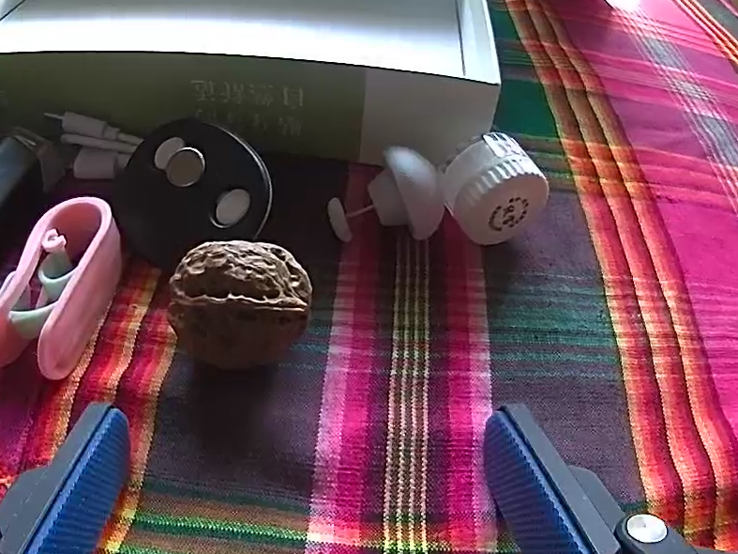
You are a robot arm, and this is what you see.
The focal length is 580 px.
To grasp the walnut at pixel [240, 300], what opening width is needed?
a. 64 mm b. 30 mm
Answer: b. 30 mm
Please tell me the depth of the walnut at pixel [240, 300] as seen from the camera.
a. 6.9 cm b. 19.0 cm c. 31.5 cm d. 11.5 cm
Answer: d. 11.5 cm
